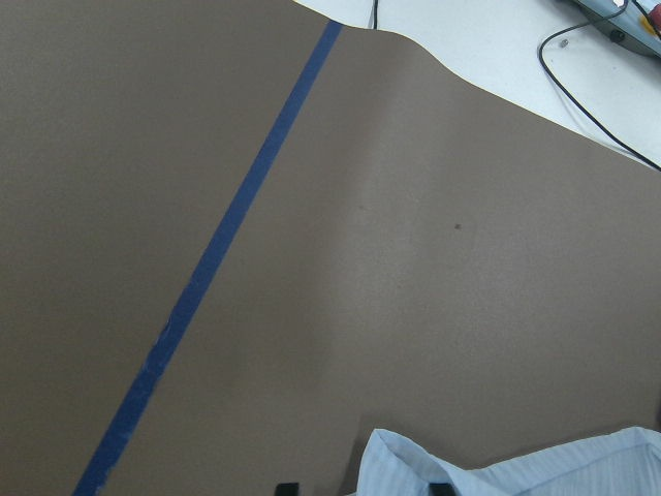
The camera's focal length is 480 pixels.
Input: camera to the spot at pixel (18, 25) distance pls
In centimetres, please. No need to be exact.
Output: 27 centimetres
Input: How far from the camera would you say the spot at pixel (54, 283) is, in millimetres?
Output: 223 millimetres
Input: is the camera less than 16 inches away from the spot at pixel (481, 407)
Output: Yes
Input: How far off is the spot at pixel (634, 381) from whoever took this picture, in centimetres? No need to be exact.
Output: 28 centimetres
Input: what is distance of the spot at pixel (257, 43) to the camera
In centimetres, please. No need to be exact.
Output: 31 centimetres
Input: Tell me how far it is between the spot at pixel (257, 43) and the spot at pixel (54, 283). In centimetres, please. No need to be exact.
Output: 19 centimetres
